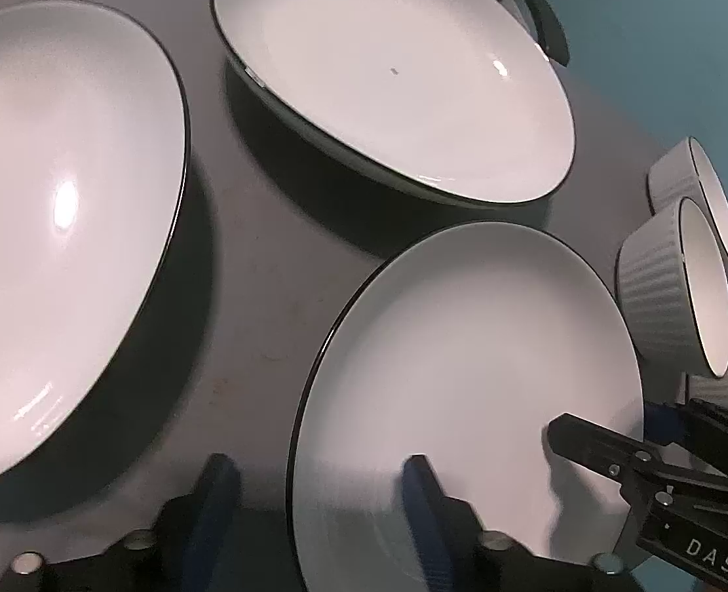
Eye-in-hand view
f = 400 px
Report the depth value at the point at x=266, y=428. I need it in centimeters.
13.0 centimeters.
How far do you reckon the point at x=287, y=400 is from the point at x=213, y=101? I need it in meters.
0.125 meters.
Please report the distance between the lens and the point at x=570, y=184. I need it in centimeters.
23.2 centimeters.
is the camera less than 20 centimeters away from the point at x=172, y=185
Yes.
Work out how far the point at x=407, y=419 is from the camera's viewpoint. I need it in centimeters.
14.0 centimeters.
